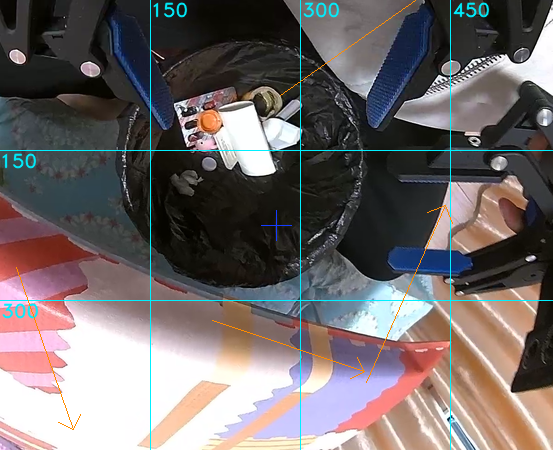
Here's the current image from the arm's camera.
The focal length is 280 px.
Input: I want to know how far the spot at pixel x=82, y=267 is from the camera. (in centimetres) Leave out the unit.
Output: 15.1
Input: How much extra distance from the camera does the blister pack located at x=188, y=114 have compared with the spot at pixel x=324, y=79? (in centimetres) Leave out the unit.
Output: 8.0
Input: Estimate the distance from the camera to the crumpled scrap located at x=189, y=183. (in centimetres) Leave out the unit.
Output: 37.4
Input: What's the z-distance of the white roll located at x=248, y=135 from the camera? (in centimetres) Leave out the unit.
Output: 33.4
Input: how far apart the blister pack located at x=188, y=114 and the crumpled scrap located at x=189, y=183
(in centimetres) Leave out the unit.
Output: 9.9
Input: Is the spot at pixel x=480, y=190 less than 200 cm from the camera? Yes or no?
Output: yes
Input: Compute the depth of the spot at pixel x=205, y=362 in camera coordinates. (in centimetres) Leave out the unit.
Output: 17.6
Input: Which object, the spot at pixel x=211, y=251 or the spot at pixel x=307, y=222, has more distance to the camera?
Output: spot at pixel x=307, y=222
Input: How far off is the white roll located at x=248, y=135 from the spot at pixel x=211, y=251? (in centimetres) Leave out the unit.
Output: 15.7
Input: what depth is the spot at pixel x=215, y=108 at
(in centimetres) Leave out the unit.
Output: 33.0
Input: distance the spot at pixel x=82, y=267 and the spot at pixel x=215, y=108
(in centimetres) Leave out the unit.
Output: 25.6
